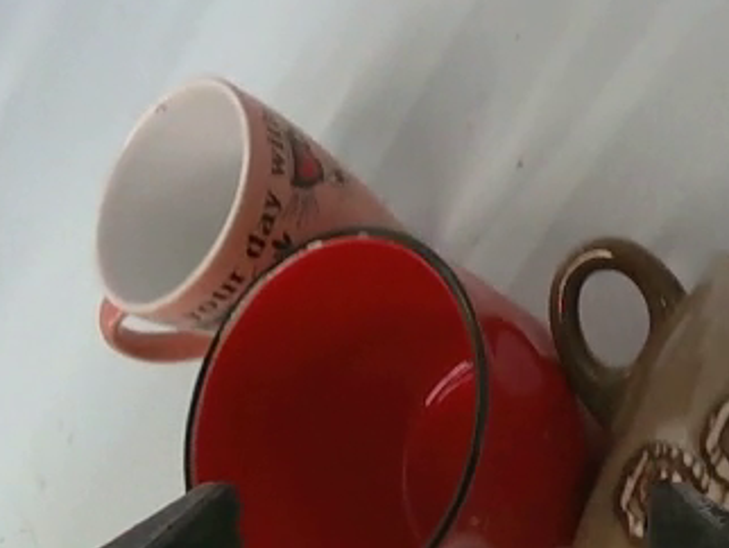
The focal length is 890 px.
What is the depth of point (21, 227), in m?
0.478
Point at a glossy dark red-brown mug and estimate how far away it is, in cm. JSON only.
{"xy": [397, 426], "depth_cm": 26.9}
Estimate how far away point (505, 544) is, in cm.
18.5
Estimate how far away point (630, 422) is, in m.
0.184
